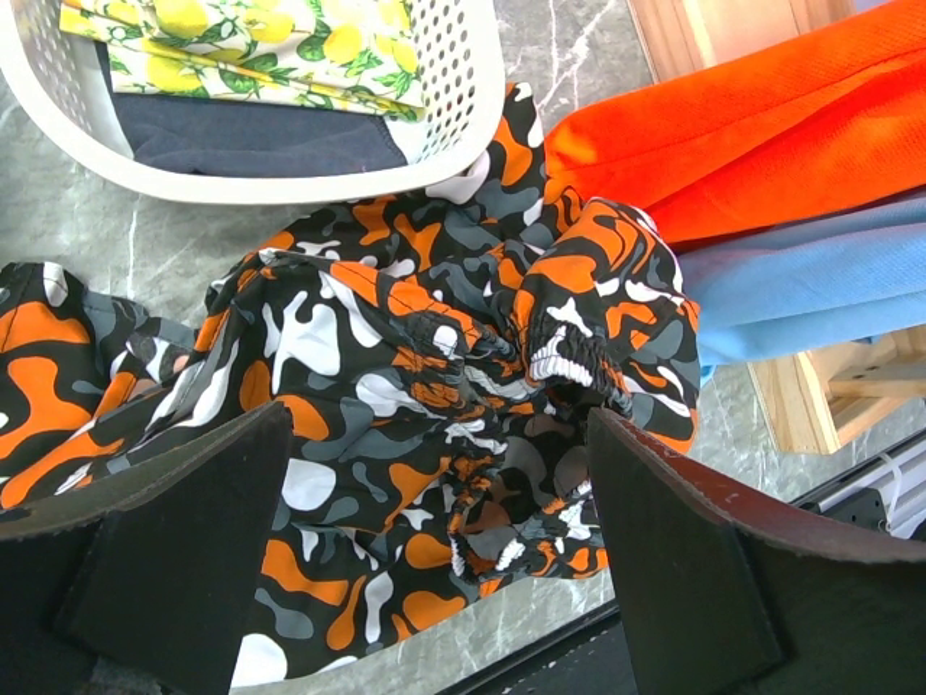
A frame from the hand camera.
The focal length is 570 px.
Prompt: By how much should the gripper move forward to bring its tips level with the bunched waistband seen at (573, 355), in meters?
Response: 0.059 meters.

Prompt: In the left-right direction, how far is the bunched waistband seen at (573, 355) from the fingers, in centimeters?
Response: 4.9 centimeters right.

